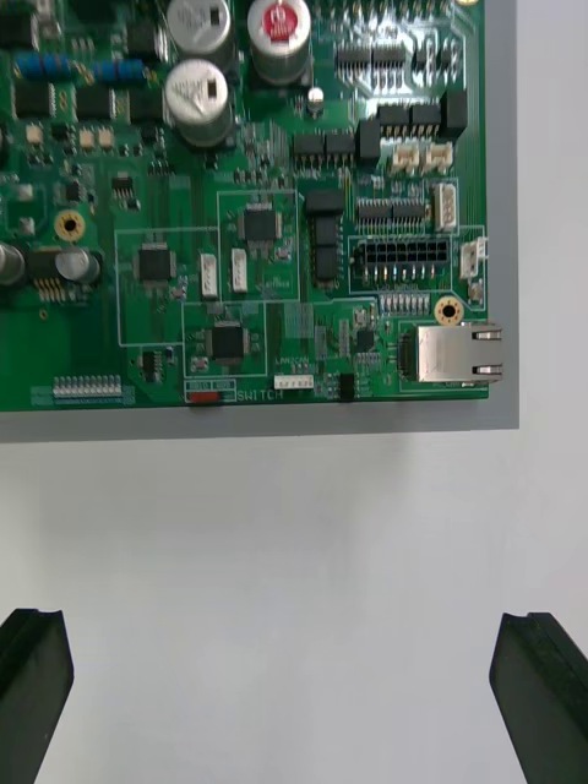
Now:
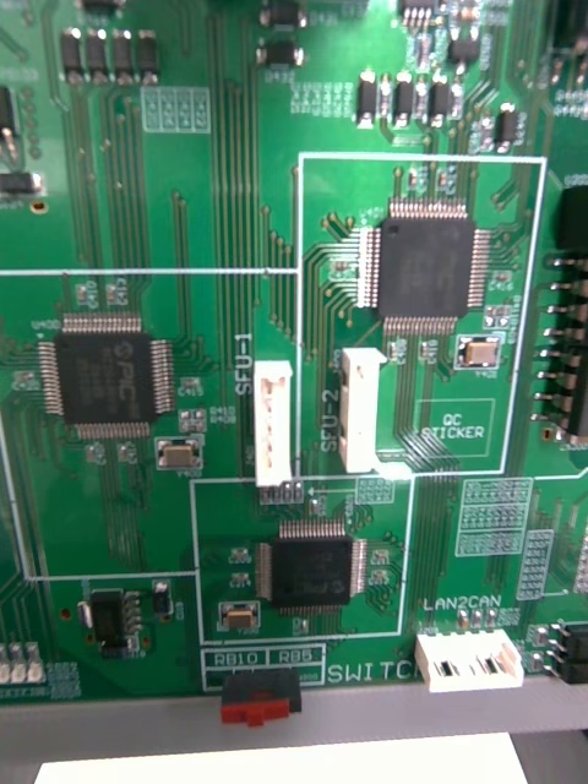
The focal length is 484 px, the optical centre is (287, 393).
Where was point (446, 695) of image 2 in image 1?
[291, 410]
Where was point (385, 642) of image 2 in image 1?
[261, 379]
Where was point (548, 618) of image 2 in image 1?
[331, 369]
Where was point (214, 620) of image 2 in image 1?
[190, 366]
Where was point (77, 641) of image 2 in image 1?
[135, 375]
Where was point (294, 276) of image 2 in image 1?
[217, 229]
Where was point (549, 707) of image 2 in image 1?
[341, 419]
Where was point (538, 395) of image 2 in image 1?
[308, 270]
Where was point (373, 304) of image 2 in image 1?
[243, 237]
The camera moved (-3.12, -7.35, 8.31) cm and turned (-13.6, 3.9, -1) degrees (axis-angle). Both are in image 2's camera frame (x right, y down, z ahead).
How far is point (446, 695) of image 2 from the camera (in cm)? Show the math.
In image 1: (291, 410)
Lens distortion: small
With the camera's turn undone = (291, 410) rotated by (13.6, -3.9, 1) degrees = (258, 293)
Parallax in y = 293 − 695 = -402 px
Pixels from centre = 293 − 393 = -100 px
Depth = (focal length × move down − pixels from centre × move ahead) / parallax = (484 × (-7.35) − (-100) × 8.31) / (-402) = (-3557.4 − (-831)) / (-402) = -2726.4 / (-402) = 6.8 cm
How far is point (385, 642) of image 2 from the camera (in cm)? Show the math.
In image 1: (261, 379)
Lens distortion: small
With the camera's turn undone = (261, 379) rotated by (13.6, -3.9, 1) degrees = (227, 260)
Parallax in y = 260 − 642 = -382 px
Pixels from centre = 260 − 393 = -133 px
Depth = (focal length × move down − pixels from centre × move ahead) / parallax = (484 × (-7.35) − (-133) × 8.31) / (-382) = (-3557.4 − (-1105.23)) / (-382) = -2452.17 / (-382) = 6.4 cm
